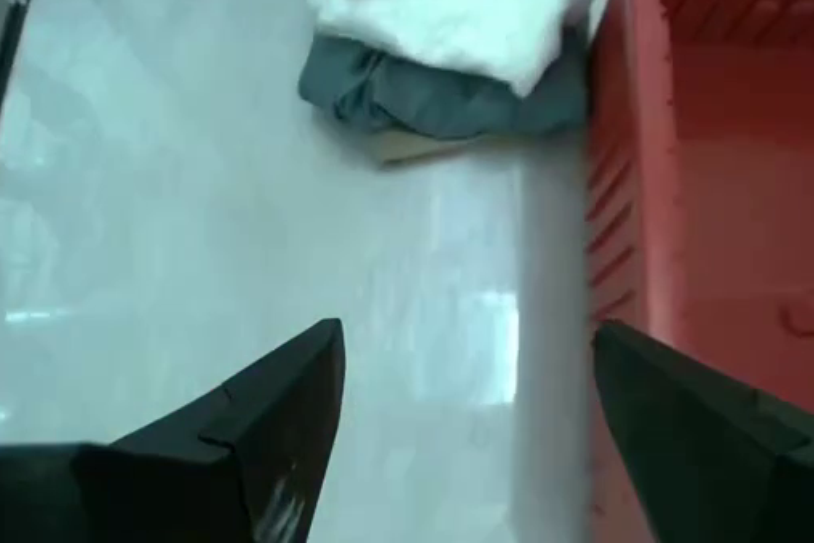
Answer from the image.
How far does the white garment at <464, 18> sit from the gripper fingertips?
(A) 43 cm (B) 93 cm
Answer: (A) 43 cm
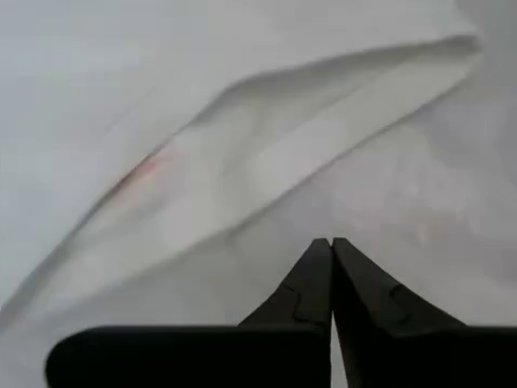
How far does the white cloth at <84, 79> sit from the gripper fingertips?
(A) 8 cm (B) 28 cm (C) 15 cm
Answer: (C) 15 cm
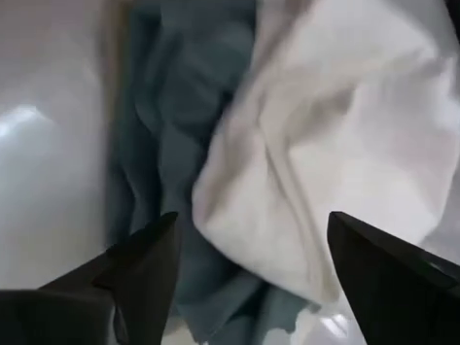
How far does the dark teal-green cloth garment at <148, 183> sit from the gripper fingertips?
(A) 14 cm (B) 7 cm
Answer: (A) 14 cm
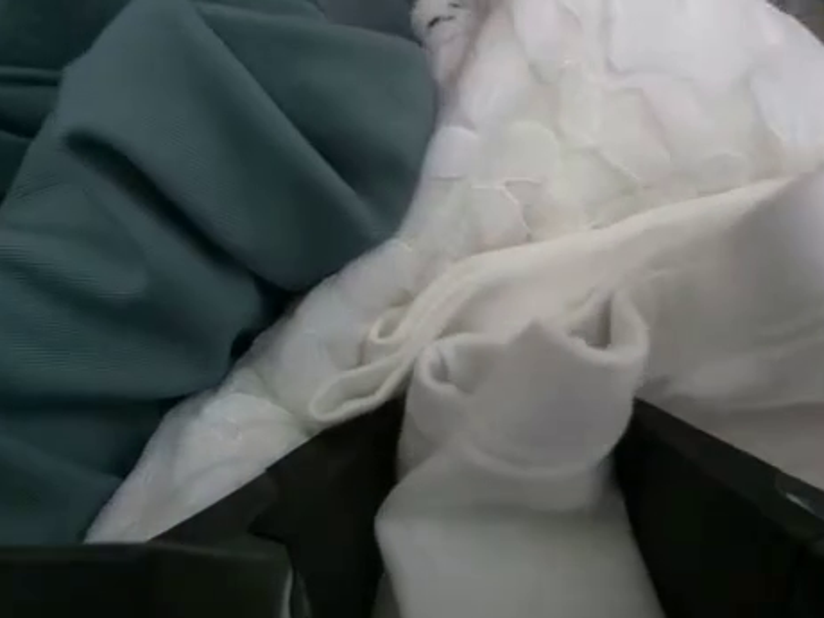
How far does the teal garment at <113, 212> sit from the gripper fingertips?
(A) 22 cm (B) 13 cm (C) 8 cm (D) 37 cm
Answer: (C) 8 cm
